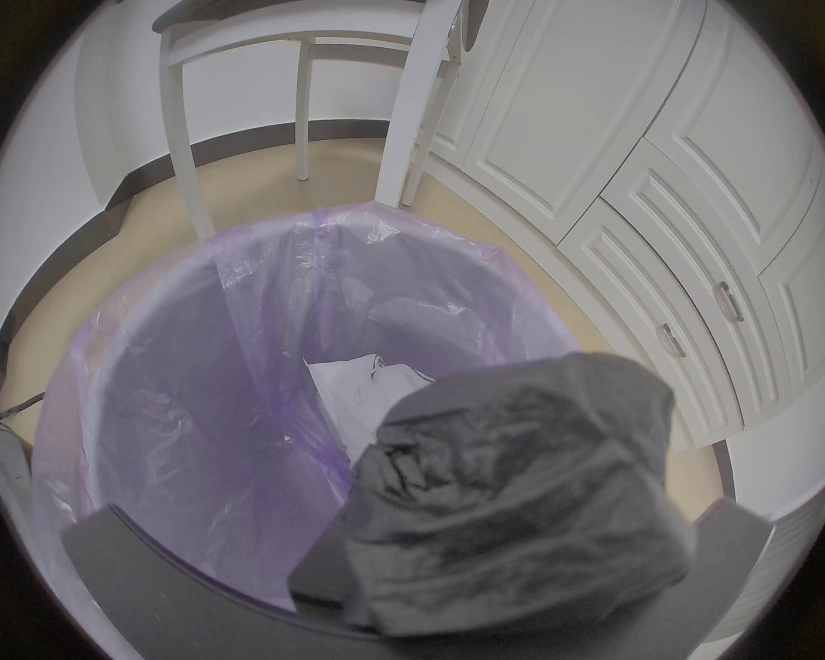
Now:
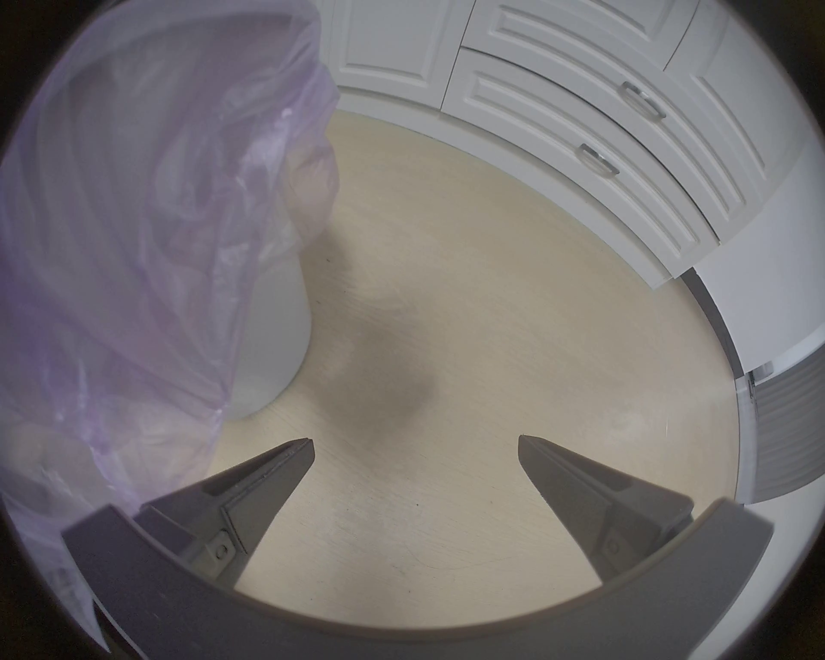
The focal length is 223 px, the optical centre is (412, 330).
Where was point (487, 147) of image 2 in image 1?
[583, 294]
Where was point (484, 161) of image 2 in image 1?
[576, 304]
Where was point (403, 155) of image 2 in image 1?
hidden
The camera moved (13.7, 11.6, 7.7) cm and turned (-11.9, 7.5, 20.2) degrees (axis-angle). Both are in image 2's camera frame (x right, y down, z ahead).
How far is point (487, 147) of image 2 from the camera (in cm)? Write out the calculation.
Match in image 1: (583, 294)
Lens distortion: too large to triangulate
Depth by eye ≈ 46.4 cm
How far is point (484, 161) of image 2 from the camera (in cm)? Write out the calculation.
Match in image 1: (576, 304)
Lens distortion: too large to triangulate
Depth by eye ≈ 50.0 cm
